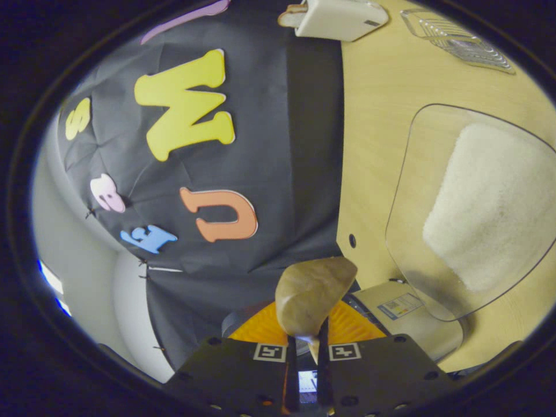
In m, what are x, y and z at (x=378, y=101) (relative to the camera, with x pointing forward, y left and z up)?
(0.329, -0.216, 0.289)

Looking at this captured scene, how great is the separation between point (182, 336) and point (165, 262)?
2.010 ft

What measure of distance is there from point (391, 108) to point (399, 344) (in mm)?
443

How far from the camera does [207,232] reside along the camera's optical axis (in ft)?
2.627

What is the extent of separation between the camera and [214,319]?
881 millimetres

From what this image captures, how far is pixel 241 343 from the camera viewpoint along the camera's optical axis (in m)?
0.063

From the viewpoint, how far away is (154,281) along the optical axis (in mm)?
832

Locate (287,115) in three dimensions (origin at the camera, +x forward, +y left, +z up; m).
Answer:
(0.499, -0.019, 0.310)

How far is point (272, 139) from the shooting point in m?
0.551

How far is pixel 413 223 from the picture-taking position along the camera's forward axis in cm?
31.4

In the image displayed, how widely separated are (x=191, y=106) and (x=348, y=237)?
752 mm

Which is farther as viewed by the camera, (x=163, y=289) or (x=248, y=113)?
(x=163, y=289)

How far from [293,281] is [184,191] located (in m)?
0.677

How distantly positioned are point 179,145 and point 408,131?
611 millimetres

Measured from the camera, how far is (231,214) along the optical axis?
0.751 meters

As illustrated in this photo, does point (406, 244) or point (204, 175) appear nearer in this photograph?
point (406, 244)

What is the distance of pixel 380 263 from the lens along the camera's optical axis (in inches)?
18.52

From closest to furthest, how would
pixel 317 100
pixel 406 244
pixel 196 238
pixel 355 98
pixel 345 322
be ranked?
1. pixel 345 322
2. pixel 406 244
3. pixel 355 98
4. pixel 317 100
5. pixel 196 238

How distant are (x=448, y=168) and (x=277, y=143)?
0.472m

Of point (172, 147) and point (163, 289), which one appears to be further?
point (163, 289)

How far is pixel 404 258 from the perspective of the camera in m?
0.347

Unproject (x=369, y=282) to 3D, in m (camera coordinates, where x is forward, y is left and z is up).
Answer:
(0.552, -0.309, -0.286)

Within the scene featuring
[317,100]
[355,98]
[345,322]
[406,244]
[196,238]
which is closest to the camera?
[345,322]
